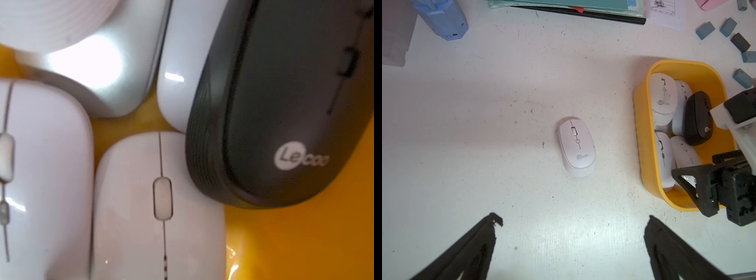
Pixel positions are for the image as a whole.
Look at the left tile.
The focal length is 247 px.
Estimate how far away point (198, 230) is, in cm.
10.4
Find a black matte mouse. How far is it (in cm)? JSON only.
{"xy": [292, 91], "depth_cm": 7.2}
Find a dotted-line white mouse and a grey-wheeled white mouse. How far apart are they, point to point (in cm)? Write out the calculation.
Dotted-line white mouse: at (159, 236), depth: about 10.1 cm
Grey-wheeled white mouse: at (6, 186), depth: about 9.1 cm
Gap in the image plane: about 5.9 cm
Depth gap = 10.1 - 9.1 = 1.0 cm
Straight-line distance = sqrt(gap in the image plane^2 + depth gap^2) = sqrt(5.9^2 + 1.0^2) = 6.0 cm
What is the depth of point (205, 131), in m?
0.079
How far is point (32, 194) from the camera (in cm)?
9.3
